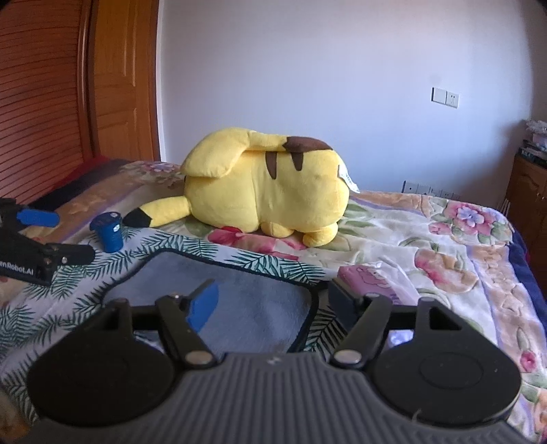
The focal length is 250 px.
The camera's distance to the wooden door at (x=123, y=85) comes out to 128 centimeters.
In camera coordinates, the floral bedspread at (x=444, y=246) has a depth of 53 centimeters.
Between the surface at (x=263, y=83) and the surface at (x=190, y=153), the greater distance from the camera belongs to the surface at (x=263, y=83).
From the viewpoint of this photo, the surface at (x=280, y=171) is 53 centimeters away.
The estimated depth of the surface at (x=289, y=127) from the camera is 149 centimeters.
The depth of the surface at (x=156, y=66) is 148 centimeters.
